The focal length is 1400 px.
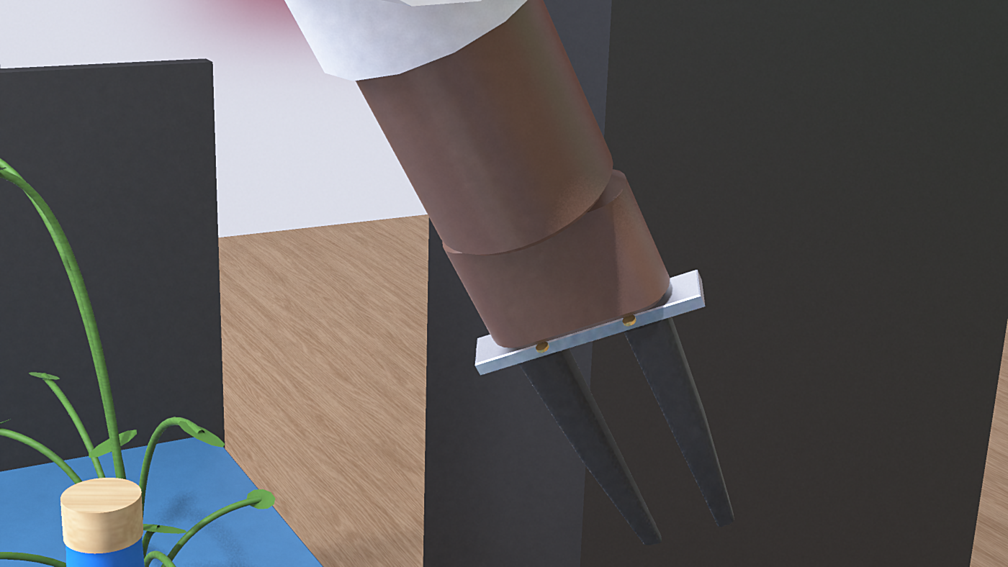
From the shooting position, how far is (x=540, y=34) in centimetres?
44.0

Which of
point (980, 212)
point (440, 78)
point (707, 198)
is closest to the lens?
point (440, 78)

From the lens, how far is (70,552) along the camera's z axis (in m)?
0.537

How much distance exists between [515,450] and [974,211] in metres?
0.567

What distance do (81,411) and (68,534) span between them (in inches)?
29.25

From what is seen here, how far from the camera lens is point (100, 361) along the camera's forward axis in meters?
0.743

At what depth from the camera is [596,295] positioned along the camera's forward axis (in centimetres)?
49.9

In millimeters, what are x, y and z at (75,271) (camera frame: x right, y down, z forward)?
(-220, -6, 721)

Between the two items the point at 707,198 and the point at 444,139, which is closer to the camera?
the point at 444,139

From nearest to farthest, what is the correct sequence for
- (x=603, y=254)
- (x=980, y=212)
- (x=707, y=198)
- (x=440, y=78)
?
(x=440, y=78)
(x=603, y=254)
(x=707, y=198)
(x=980, y=212)

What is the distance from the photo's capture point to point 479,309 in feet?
1.671

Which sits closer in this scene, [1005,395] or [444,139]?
[444,139]

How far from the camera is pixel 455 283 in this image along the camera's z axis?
62.00 inches

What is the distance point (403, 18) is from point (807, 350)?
1.130 metres

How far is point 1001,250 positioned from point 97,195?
3.224 ft

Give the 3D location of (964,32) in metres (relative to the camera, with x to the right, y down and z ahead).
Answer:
(0.476, -0.259, 1.451)

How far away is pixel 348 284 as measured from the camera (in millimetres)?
4562

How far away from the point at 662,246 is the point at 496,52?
0.924 meters

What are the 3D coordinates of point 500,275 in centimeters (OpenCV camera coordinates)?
(-0.1, -0.3, 49.5)

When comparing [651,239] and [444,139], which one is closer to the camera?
[444,139]

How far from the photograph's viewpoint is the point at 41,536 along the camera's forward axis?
1119mm

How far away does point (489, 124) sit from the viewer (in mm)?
437

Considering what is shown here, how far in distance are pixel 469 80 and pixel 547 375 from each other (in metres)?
0.140
